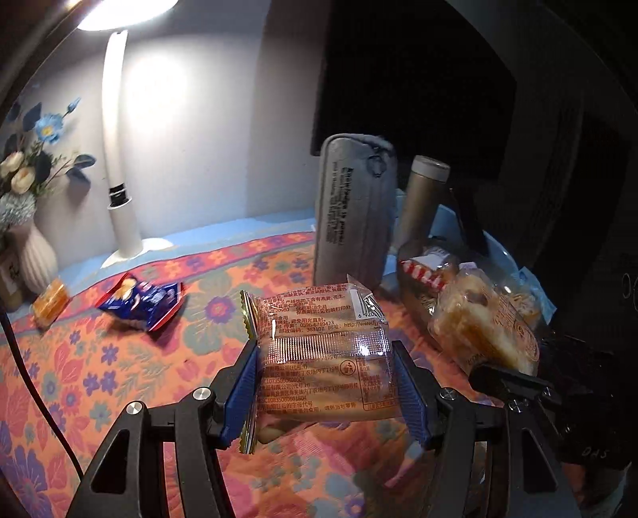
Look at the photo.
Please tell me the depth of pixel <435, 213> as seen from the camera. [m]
0.416 m.
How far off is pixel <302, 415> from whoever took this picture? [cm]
8.8 cm.
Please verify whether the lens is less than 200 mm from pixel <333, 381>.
Yes.
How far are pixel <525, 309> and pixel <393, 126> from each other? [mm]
434 mm.
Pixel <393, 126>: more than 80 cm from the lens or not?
No.
